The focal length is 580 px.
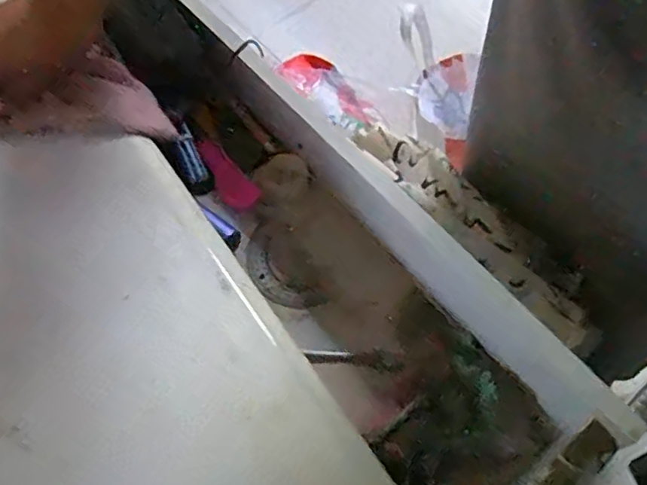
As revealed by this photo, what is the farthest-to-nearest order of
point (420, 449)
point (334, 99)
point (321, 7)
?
1. point (321, 7)
2. point (334, 99)
3. point (420, 449)

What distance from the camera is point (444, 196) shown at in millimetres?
755

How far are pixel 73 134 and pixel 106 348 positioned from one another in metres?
0.18

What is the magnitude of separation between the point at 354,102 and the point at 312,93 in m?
0.08

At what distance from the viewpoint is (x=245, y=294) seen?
392mm

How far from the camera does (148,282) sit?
392 mm

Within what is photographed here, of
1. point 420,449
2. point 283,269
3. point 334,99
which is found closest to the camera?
point 420,449

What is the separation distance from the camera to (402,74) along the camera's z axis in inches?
61.66

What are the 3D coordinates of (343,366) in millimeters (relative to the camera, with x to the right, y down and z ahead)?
(16, 99, 464)

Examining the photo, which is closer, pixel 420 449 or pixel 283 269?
pixel 420 449

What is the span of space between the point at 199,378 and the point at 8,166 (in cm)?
21.9

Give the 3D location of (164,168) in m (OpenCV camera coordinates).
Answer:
(-0.119, -0.056, 0.438)

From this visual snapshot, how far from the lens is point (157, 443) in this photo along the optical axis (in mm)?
346

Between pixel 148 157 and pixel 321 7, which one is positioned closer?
pixel 148 157

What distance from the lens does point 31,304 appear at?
387 mm

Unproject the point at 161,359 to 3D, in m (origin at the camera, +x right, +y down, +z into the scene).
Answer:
(-0.103, 0.074, 0.369)

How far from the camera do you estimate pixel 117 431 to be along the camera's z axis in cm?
34.5

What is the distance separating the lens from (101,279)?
0.40 metres

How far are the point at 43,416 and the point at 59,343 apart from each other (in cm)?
4.7

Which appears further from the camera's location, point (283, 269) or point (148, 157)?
point (283, 269)

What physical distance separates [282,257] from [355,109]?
0.61 m

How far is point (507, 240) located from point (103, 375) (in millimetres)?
492

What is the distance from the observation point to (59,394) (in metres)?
0.35
